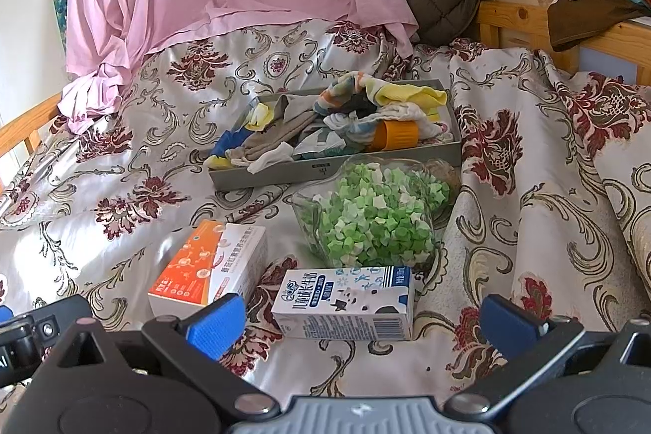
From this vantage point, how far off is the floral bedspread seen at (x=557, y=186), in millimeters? about 317 millimeters
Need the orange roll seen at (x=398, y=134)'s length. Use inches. about 2.2 inches
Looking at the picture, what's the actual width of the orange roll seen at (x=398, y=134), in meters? about 0.036 meters
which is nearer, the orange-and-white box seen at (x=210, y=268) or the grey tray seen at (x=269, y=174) the orange-and-white box
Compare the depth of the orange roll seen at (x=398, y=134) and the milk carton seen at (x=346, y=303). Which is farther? the orange roll
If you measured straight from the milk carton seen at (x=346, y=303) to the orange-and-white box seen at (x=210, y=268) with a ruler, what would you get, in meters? about 0.132 meters
